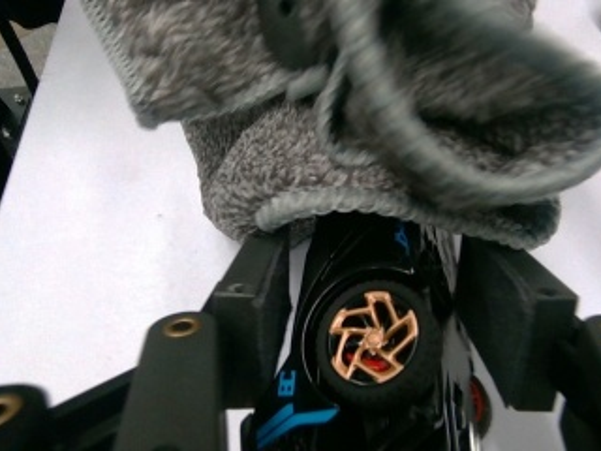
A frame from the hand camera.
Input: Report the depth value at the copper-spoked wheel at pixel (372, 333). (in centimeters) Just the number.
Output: 7.6
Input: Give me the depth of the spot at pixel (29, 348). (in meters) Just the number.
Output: 0.146
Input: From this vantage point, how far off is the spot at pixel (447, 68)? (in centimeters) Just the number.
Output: 8.1
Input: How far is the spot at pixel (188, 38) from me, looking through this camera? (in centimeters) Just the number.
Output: 9.8
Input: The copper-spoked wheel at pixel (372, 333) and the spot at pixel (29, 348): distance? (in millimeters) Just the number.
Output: 129
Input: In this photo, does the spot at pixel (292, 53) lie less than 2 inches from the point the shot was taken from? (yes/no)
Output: No.
